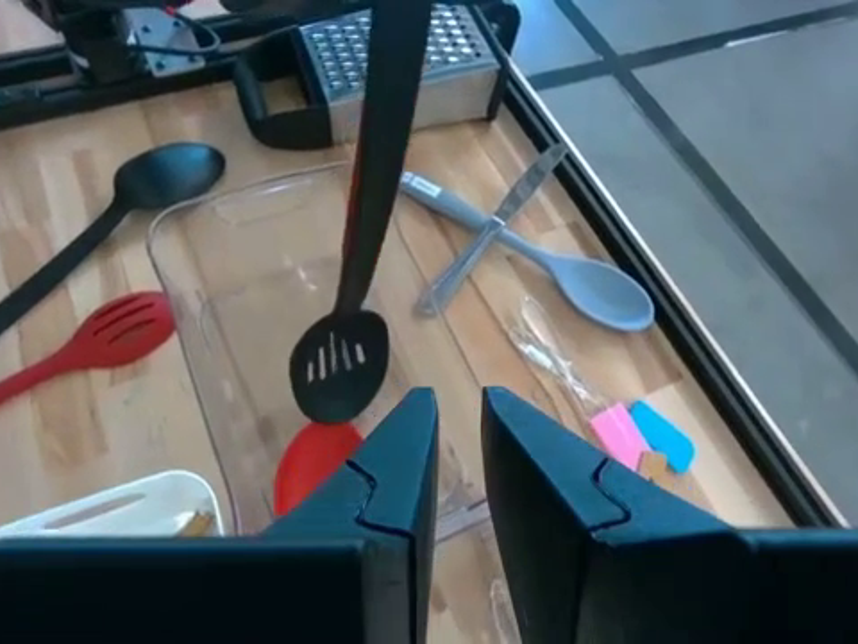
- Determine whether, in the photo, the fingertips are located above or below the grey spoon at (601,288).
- below
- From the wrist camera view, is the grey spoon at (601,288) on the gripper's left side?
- no
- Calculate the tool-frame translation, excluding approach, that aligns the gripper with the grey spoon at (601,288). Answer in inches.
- 5.9 inches to the right / 3.9 inches down
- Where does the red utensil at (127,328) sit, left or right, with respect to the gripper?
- left
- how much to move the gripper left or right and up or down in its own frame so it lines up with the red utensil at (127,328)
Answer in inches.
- 9.0 inches to the left / 4.2 inches down
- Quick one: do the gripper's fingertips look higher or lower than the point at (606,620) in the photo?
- higher
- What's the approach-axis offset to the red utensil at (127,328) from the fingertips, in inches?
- around 12.4 inches
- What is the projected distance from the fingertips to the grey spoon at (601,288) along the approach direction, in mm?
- around 387 millimetres
